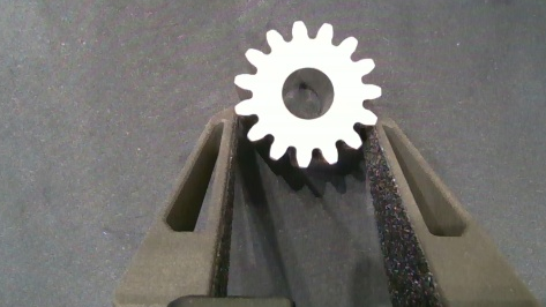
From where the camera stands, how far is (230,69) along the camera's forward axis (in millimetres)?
129

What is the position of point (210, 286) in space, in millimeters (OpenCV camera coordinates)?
(-11, 24, 69)

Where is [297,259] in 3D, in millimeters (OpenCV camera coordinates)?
(8, 36, 130)

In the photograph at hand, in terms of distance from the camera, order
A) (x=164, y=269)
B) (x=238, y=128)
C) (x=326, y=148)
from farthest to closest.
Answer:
1. (x=238, y=128)
2. (x=326, y=148)
3. (x=164, y=269)

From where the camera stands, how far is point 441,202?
88mm

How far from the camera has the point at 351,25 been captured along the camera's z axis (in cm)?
13.1

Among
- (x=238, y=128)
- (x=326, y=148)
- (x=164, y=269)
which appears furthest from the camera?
(x=238, y=128)

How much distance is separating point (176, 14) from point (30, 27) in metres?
0.050

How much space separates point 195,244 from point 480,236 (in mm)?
58

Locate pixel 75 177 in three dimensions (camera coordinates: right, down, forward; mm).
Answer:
(-67, 8, 126)

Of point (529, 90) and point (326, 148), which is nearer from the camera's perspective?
point (326, 148)

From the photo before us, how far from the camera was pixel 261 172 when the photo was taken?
0.129 m

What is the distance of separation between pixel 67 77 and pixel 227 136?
65mm

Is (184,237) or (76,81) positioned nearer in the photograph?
(184,237)

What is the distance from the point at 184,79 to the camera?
128mm

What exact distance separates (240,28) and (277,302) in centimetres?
9.6

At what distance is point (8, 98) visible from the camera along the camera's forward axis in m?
0.124

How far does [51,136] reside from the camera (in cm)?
12.5

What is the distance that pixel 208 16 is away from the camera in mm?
128

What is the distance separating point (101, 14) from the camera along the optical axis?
0.126m

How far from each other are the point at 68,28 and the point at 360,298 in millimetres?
137

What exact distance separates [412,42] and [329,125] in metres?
0.055

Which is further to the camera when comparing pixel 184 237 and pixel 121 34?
pixel 121 34
